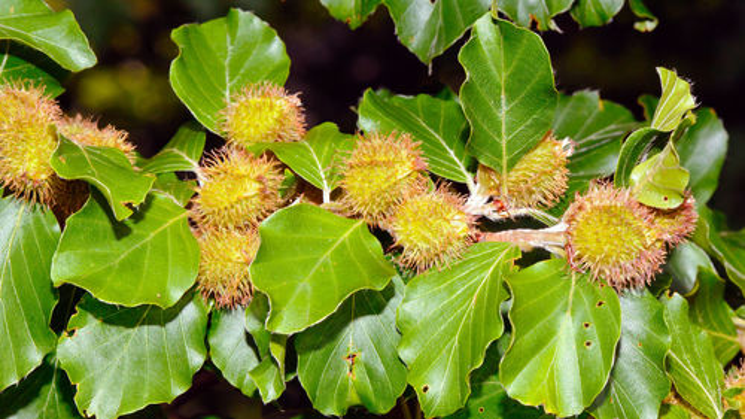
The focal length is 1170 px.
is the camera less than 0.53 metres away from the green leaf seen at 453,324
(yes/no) yes
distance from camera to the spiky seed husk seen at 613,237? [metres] It's 0.287 metres away.
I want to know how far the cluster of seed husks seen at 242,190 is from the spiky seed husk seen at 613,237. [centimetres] It comes to 9.3 centimetres.
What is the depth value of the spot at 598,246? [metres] Roughly 0.288 metres.
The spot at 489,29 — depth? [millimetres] Maybe 300 millimetres.
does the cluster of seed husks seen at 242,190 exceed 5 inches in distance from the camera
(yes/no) yes
